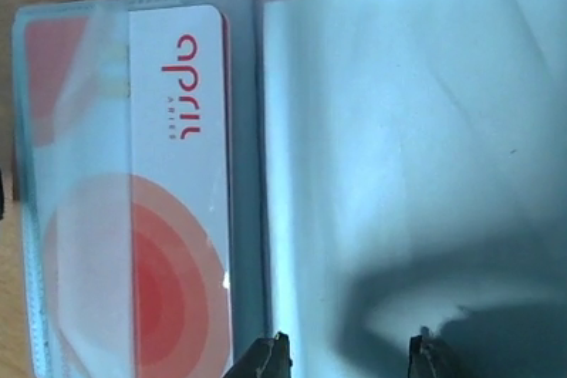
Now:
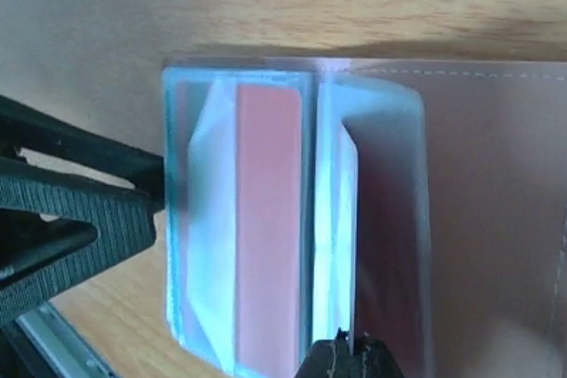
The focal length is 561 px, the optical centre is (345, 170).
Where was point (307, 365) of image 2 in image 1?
on the gripper
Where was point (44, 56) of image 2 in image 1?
out of view
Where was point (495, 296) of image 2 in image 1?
out of view
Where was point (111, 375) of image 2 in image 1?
out of view
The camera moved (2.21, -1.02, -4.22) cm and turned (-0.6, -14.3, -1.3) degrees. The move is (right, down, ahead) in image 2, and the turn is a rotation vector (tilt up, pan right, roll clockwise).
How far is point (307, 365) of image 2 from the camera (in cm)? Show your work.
Same point in image 1: it moves with the camera, so can't triangulate
Depth by eye: about 7.9 cm
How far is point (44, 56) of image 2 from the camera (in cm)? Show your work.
Same point in image 1: out of view, so can't triangulate
Depth by eye: about 30.3 cm
